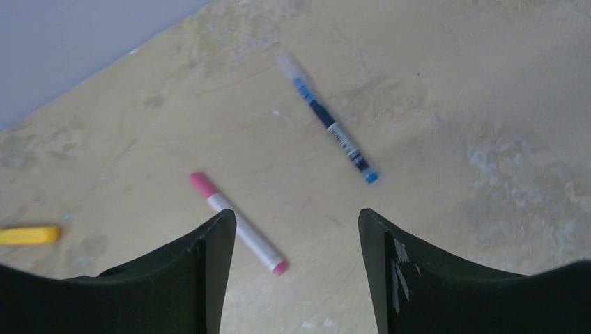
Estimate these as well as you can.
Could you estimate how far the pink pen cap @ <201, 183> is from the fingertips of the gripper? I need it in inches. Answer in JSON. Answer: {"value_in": 6.3}
